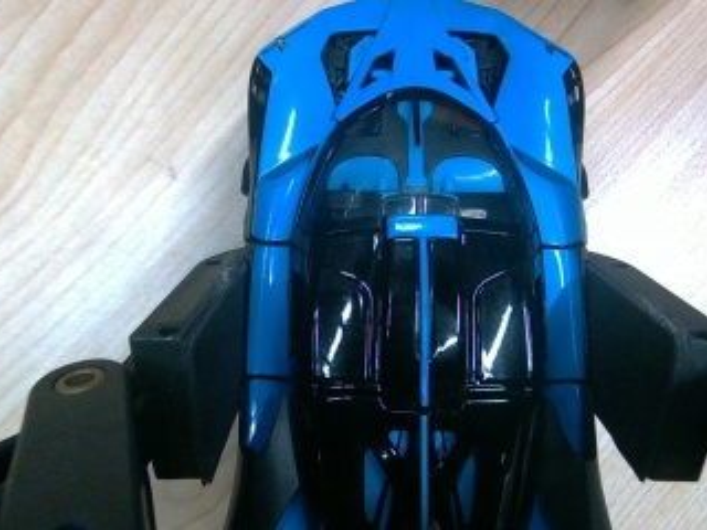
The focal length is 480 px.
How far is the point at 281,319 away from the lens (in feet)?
0.277

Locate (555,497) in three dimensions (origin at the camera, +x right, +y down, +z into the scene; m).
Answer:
(0.032, 0.037, 0.074)

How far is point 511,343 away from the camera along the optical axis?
0.081m

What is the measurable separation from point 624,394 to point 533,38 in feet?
0.223

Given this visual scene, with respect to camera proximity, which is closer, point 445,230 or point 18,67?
point 445,230

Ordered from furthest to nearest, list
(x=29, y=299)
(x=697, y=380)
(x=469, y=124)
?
(x=29, y=299), (x=469, y=124), (x=697, y=380)

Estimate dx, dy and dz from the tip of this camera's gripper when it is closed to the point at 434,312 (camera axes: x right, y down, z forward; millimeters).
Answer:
(1, 0, -33)

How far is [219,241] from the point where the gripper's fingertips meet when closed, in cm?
5.7

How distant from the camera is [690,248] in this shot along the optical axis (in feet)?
0.436

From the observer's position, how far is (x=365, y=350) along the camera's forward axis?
0.265 ft

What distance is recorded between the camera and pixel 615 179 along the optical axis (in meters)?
0.137

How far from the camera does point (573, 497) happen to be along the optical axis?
7.4 centimetres

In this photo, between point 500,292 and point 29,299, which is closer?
point 500,292

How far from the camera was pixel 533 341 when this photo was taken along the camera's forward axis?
0.266ft

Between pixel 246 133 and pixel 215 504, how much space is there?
0.100 metres

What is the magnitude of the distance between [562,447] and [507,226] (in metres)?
0.038

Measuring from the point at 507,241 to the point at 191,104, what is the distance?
4.17 inches

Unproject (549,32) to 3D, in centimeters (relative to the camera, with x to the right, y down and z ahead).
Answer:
(6.0, -7.2, 14.5)

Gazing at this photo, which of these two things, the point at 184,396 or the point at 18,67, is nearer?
the point at 184,396

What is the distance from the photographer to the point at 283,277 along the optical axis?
0.281ft

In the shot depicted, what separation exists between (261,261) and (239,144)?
6.7 centimetres

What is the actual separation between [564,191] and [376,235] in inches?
1.38

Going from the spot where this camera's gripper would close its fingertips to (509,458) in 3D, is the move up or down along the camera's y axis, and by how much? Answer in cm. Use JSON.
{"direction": "down", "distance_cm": 2.4}

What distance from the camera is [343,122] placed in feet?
0.291

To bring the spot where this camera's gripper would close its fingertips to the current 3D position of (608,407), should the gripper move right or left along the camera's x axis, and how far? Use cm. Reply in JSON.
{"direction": "right", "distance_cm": 3.1}

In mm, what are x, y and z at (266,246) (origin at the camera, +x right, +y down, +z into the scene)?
(-16, -3, 86)

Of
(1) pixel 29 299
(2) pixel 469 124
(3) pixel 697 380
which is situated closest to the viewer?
(3) pixel 697 380
